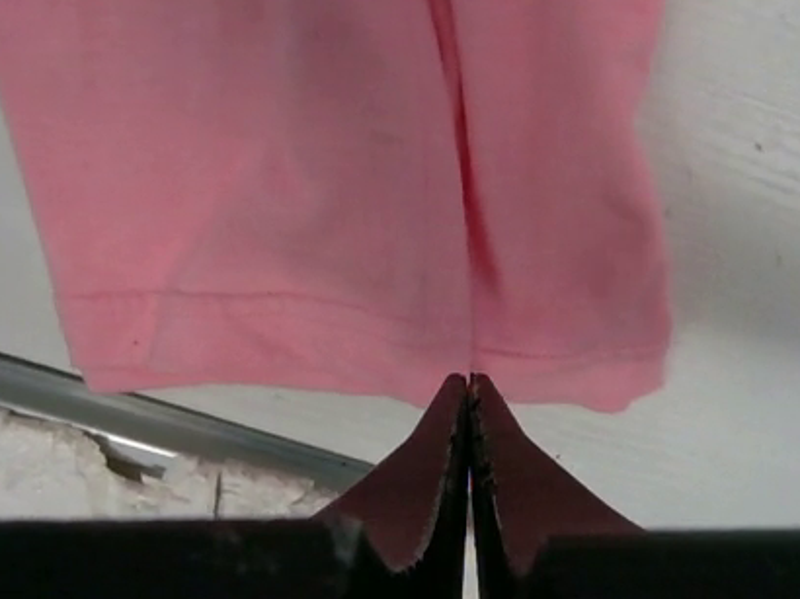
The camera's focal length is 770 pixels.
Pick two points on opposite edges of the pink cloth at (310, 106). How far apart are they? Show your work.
True size ≈ 16.7 cm
Endpoints: (2, 106), (637, 106)
Size in the image = 637 - 2 = 635 px
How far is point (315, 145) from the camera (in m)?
0.192
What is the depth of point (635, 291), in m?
0.198
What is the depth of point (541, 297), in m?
0.200
